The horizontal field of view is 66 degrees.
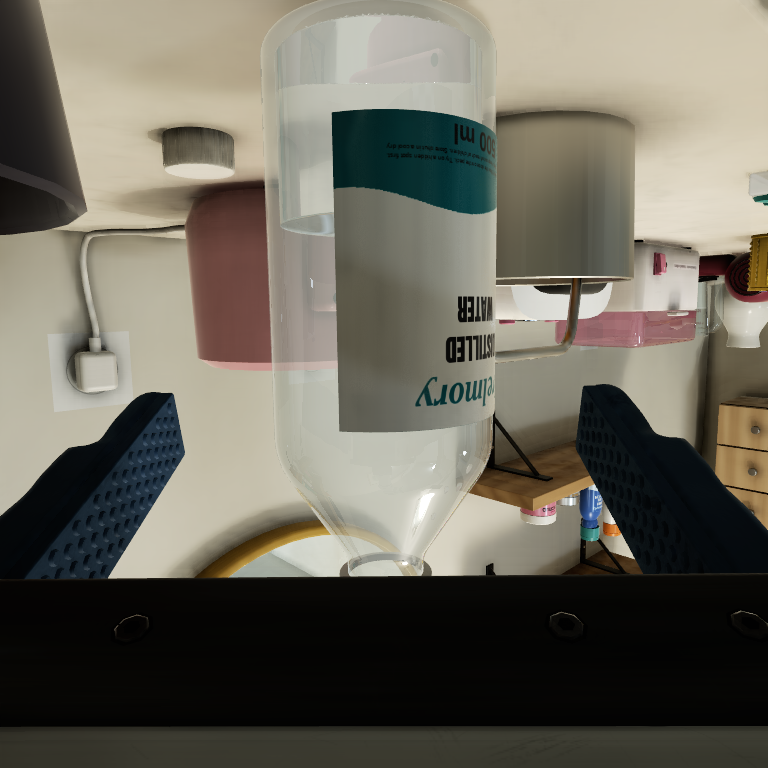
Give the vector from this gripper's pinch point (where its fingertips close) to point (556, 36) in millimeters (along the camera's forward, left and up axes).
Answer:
(13, -54, 115)

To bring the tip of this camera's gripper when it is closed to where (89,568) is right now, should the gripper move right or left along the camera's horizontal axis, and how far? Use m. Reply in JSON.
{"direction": "left", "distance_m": 0.056}

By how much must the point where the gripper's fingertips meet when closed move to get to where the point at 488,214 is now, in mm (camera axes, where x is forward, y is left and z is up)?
(6, -32, 59)

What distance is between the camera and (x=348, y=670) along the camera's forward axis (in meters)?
0.06

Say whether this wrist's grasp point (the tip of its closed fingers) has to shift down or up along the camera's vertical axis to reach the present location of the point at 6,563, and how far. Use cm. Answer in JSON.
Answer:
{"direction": "down", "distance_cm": 2.0}

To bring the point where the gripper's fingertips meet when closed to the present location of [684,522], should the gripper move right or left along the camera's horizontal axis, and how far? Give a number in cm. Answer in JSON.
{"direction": "right", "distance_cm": 5.5}

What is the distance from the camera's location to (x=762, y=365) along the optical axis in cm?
173.0

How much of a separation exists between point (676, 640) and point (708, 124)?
0.27 m

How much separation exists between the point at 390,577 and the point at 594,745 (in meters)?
0.03

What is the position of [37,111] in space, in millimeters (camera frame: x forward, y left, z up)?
(82, 49, 38)

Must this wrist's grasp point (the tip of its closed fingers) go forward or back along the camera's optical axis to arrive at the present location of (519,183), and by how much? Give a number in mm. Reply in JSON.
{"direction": "forward", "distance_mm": 86}

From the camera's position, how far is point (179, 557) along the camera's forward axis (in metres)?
0.69

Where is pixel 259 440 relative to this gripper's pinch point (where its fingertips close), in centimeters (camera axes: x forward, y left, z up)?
(59.0, 15.8, -6.3)

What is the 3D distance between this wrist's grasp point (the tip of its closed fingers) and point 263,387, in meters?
0.61

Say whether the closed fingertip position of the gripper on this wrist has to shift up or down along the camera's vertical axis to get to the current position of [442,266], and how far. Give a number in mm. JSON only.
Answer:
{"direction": "up", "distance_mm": 42}

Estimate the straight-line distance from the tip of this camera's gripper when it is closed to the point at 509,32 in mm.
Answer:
121

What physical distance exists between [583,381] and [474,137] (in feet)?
4.04

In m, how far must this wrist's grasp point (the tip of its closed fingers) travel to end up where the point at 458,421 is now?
0.02

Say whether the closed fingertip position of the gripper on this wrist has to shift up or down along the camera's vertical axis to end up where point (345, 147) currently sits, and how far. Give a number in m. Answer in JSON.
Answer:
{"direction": "up", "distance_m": 0.071}

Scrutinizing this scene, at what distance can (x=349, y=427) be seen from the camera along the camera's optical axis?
6.32 inches
